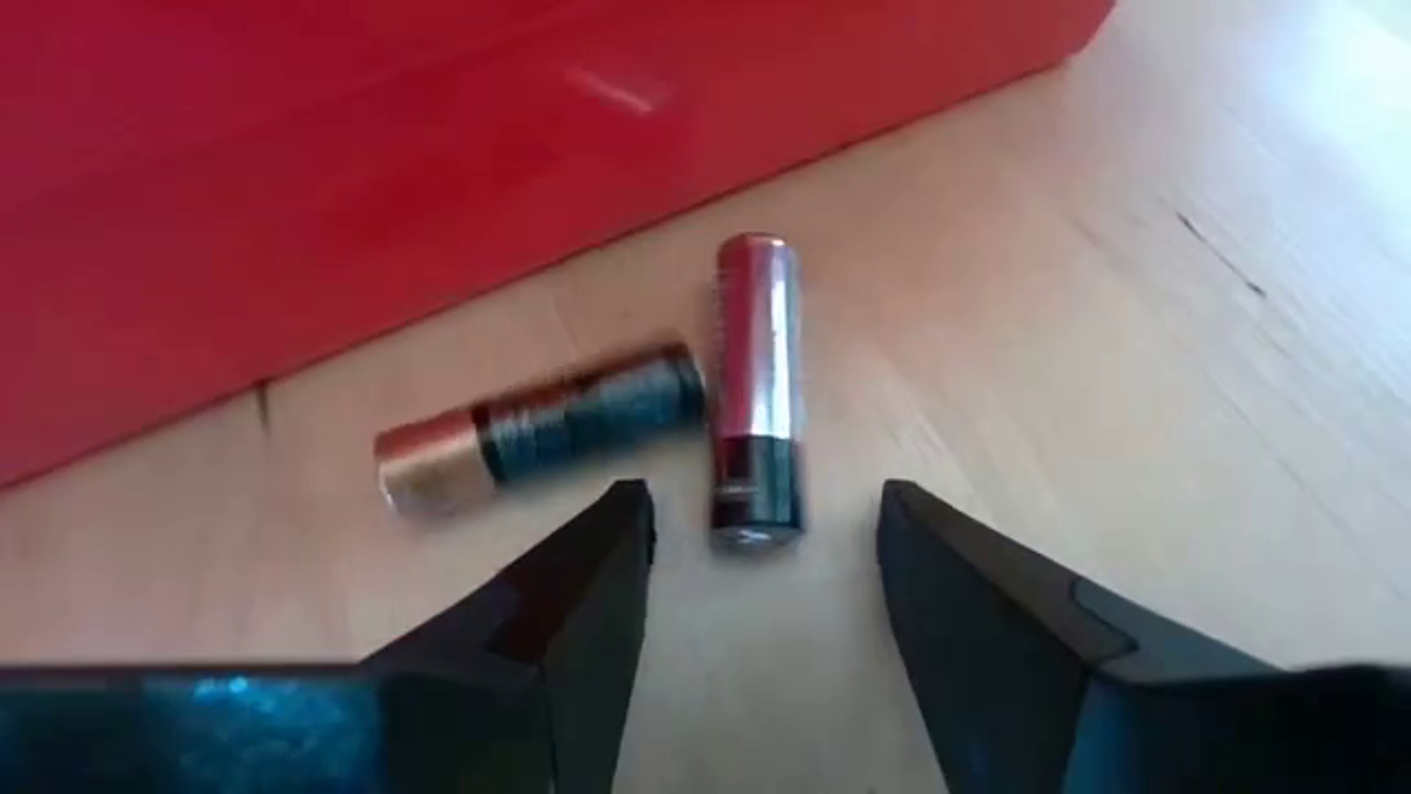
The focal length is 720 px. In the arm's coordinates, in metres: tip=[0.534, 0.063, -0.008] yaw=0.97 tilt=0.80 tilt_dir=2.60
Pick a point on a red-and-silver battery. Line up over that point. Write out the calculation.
Red-and-silver battery: pixel (752, 387)
Spot straight below the gripper: (772, 517)
Offset right in the picture ~ -0.003 m
Offset up in the picture ~ 0.015 m
Picture right, in the arm's axes = (cos(yaw), sin(yaw)) = (cos(0.97), sin(0.97)) = (0.565, 0.825)
Picture up, in the arm's axes = (-sin(yaw), cos(yaw)) = (-0.825, 0.565)
Move = offset right * picture right + offset up * picture up = -0.003 * (0.565, 0.825) + 0.015 * (-0.825, 0.565) = (-0.014, 0.006) m
Target = tip + move = (0.534, 0.063) + (-0.014, 0.006) = (0.520, 0.069) m
Length of the move = sqrt((-0.014)**2 + 0.006**2) = 0.015 m
Lined up already (within 0.02 m)? 0.015 < 0.02, so yes
